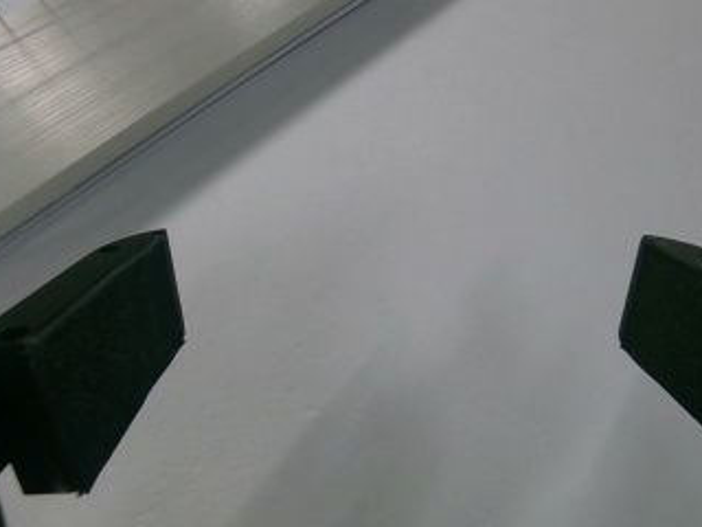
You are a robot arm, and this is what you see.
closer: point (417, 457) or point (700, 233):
point (417, 457)
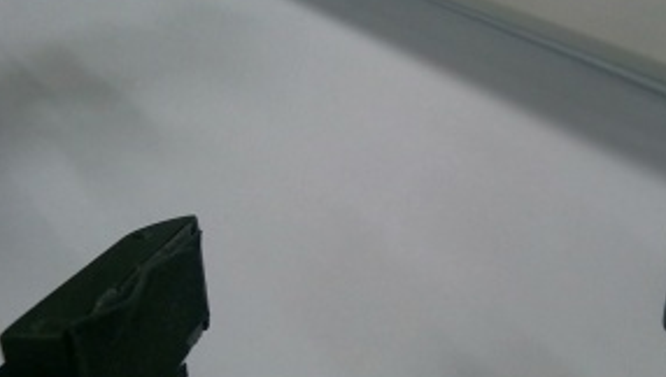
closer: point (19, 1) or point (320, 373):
point (320, 373)
